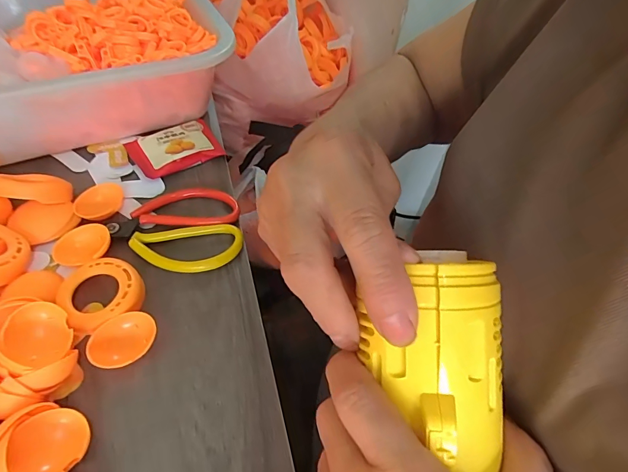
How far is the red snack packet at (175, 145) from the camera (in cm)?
38.7
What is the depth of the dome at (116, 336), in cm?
26.0
